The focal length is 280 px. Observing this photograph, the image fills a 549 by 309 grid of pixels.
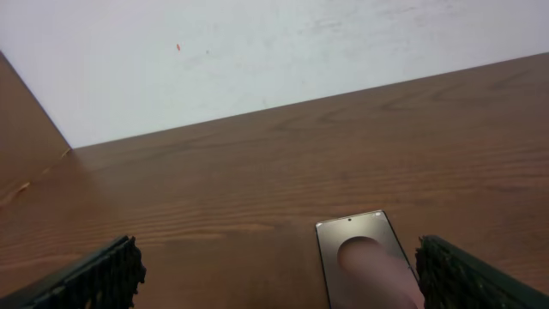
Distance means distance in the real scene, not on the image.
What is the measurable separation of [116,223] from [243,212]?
18.8 cm

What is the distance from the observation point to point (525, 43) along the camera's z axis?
1.816ft

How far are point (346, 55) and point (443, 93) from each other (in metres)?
0.19

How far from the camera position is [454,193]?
0.31 meters

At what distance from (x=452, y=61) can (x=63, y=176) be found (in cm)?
82.2

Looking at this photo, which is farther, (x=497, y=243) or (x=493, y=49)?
(x=493, y=49)

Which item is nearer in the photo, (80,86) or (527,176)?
(527,176)

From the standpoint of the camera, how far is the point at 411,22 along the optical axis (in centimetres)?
53.0

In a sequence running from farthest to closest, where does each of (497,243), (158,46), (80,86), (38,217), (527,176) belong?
1. (80,86)
2. (158,46)
3. (38,217)
4. (527,176)
5. (497,243)

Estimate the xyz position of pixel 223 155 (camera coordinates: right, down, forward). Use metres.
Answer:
(-0.092, 0.002, 0.483)

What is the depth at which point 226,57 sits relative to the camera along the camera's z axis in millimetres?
560

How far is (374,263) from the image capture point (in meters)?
0.26

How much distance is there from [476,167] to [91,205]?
551 mm

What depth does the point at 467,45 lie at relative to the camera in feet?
1.82

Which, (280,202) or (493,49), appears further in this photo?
(493,49)

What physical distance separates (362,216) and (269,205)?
0.383 feet

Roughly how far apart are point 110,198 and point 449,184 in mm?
486

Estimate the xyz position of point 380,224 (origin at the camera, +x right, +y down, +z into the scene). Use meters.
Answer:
(0.105, 0.071, 0.283)

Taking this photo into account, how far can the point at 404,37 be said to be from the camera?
543 millimetres

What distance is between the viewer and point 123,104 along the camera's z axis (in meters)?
0.61

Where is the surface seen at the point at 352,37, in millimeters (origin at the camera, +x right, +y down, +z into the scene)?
(148, -229, 542)

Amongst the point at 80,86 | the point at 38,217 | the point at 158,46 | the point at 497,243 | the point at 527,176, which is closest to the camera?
the point at 497,243

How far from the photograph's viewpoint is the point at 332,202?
33.6 centimetres
